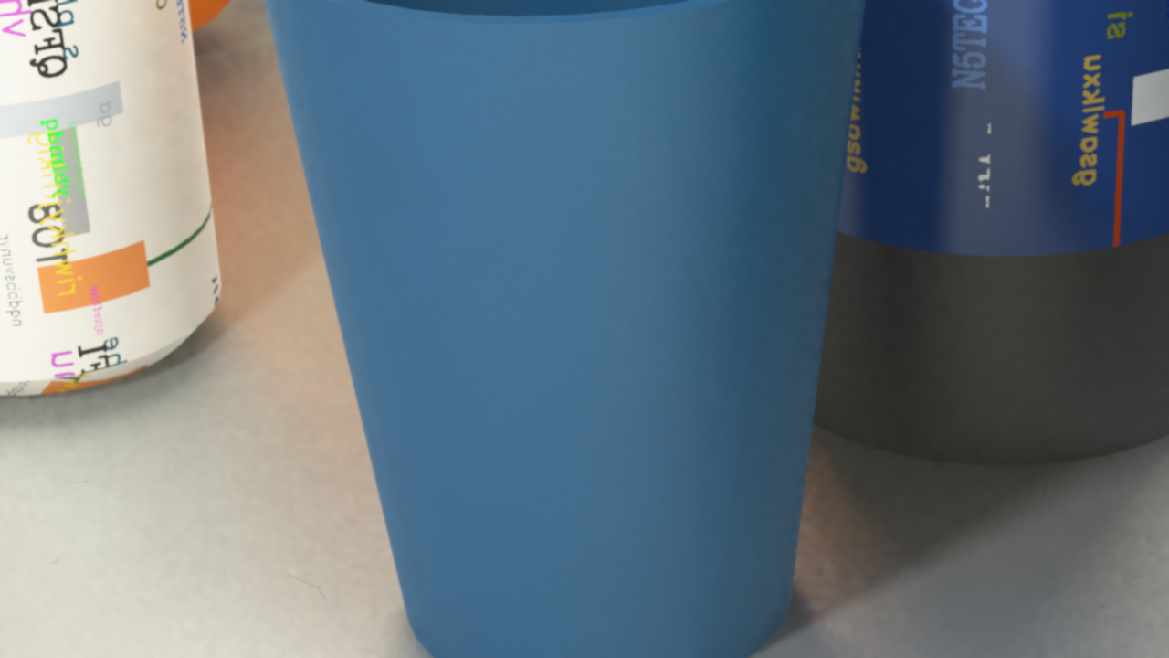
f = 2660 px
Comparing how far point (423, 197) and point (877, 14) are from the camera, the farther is point (877, 14).
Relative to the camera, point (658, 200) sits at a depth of 14.1 inches.
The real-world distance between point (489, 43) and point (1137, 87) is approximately 5.4 inches.
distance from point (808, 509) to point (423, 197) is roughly 4.7 inches
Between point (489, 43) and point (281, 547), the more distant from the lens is point (281, 547).
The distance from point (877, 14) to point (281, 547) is 5.2 inches.
